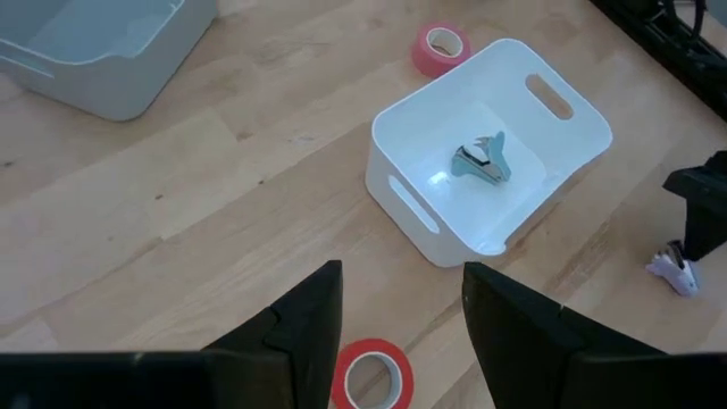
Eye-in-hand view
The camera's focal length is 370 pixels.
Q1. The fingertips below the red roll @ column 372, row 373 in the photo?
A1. No.

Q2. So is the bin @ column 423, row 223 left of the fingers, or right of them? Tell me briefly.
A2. My answer: right.

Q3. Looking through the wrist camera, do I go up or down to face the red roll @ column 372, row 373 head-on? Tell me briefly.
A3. Needs to go down.

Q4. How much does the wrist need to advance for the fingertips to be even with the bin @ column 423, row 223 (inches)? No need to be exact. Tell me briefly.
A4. Approximately 7 in.

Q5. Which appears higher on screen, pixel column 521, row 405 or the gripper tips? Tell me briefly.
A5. The gripper tips are higher in the photo.

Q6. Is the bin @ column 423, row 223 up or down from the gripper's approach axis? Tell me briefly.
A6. It's down in the gripper's frame.

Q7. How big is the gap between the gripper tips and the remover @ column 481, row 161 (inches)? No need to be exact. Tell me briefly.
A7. The remover @ column 481, row 161 is 11 in away.

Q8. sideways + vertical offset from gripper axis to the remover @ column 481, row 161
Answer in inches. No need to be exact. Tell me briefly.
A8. It's 4 in right and 1 in down.

